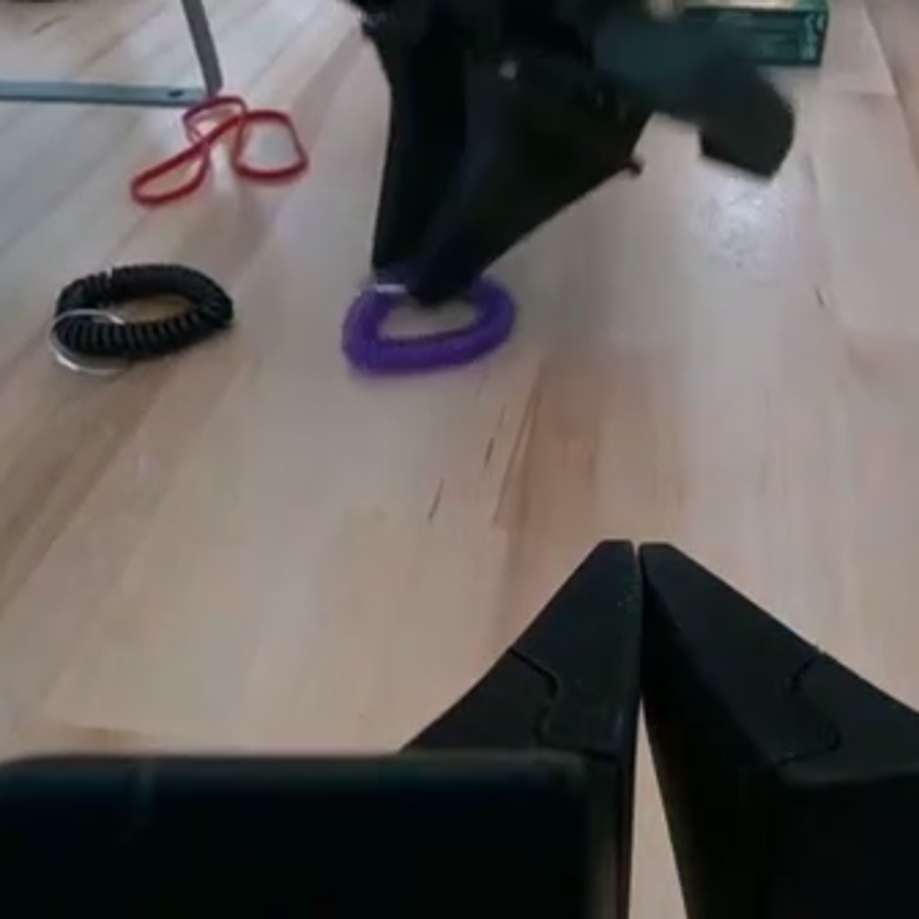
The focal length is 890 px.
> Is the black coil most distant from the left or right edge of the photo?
right
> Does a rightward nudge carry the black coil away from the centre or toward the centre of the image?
toward the centre
